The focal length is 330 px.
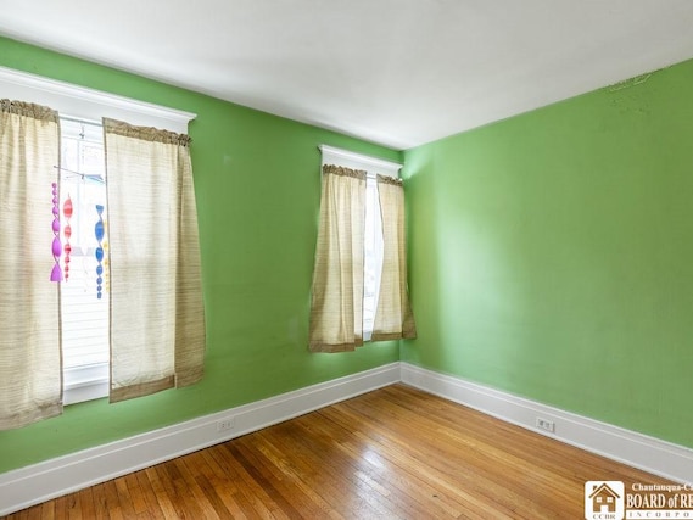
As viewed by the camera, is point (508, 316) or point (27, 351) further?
point (508, 316)

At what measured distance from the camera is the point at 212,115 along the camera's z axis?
2.46 metres

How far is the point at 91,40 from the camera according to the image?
6.06ft

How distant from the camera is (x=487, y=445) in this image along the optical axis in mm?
2405

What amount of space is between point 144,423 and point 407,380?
2486 mm

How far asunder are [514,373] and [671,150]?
75.1 inches

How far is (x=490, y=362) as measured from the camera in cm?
294

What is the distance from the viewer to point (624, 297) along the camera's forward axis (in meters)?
2.22

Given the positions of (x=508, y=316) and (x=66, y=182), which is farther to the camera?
(x=508, y=316)

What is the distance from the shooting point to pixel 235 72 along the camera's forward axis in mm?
2159

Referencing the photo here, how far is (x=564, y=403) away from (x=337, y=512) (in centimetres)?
187

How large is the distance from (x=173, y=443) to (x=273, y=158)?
2.24 meters

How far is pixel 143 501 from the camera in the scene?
1.86 meters

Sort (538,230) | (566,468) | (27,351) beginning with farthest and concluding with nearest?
1. (538,230)
2. (566,468)
3. (27,351)

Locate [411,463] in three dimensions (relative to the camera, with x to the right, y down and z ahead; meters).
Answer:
(0.44, 1.37, 2.21)

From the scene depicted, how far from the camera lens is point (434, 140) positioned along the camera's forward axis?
11.1 feet

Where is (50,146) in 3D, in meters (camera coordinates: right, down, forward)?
(-1.65, -0.63, 1.86)

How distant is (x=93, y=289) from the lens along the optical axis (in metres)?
2.04

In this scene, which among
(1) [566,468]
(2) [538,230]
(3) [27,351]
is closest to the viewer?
(3) [27,351]

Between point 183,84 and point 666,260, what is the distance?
3.40m

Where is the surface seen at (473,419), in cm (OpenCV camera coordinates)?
(109, 137, 281)

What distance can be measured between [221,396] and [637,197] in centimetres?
324

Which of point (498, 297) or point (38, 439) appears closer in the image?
point (38, 439)
